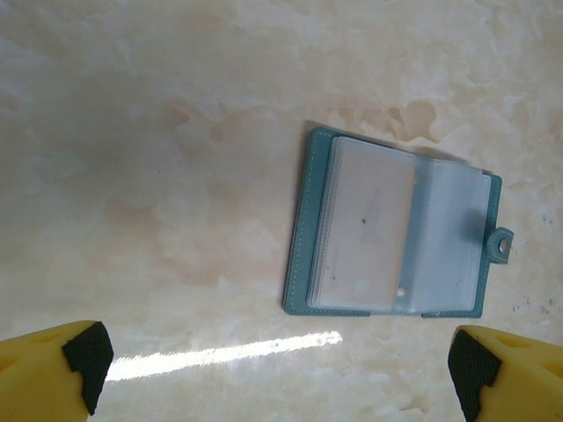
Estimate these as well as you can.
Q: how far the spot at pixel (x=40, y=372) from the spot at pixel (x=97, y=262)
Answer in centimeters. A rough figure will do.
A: Approximately 9 centimeters
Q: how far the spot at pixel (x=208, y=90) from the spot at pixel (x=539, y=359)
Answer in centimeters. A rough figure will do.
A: Approximately 16 centimeters
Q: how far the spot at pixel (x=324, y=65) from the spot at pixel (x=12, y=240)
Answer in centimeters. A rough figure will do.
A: Approximately 17 centimeters
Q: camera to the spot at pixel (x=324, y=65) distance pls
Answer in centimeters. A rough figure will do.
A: Approximately 19 centimeters
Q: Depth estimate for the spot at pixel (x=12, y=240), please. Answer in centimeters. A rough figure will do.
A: Approximately 14 centimeters
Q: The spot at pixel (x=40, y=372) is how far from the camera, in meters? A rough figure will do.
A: Approximately 0.07 meters
